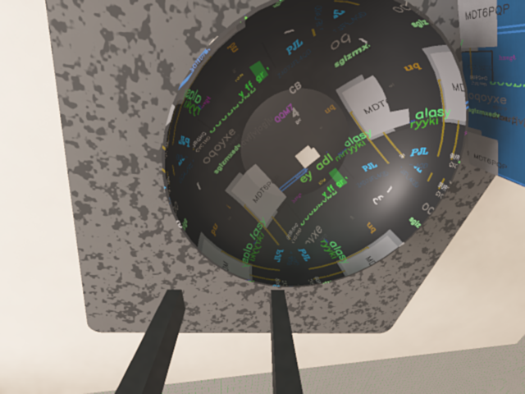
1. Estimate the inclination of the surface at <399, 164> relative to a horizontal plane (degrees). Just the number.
48
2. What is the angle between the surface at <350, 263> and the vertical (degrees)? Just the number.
8
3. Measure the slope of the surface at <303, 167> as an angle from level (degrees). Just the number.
0
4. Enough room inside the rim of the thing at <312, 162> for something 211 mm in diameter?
no
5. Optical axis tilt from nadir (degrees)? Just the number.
30
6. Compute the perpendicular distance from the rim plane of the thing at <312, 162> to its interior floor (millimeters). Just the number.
49
